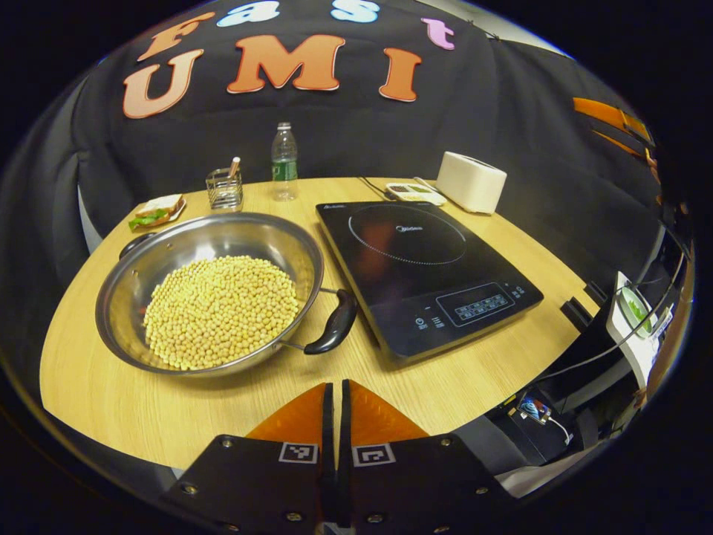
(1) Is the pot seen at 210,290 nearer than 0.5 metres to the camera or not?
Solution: yes
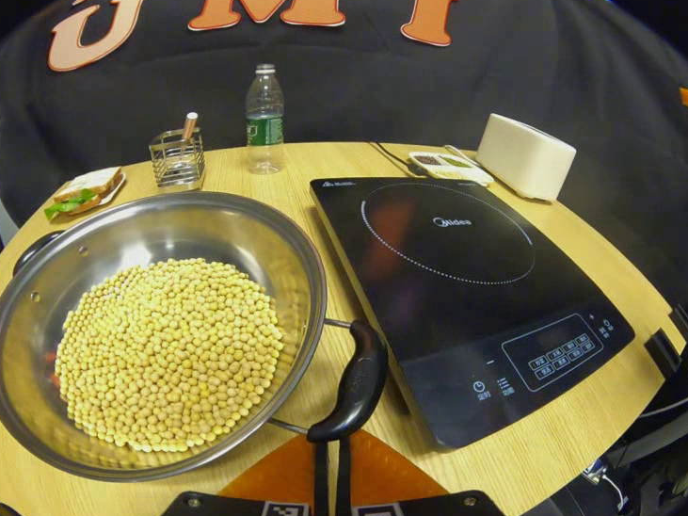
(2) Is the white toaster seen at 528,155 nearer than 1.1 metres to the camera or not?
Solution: yes
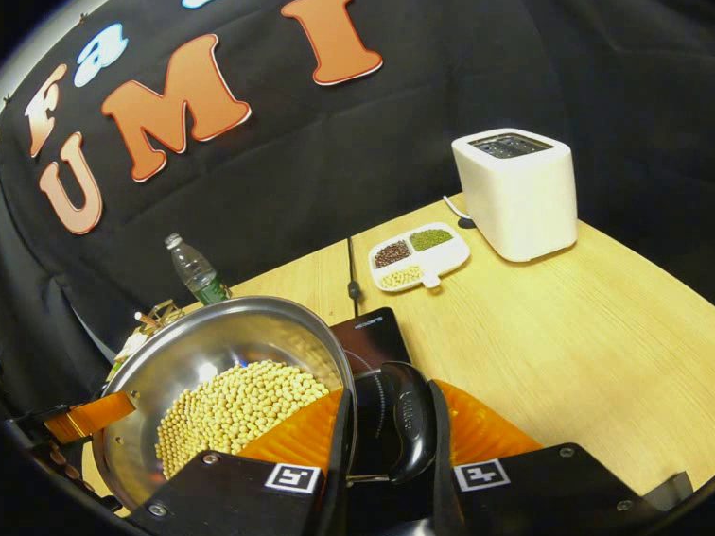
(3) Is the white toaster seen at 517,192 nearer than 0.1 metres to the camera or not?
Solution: no
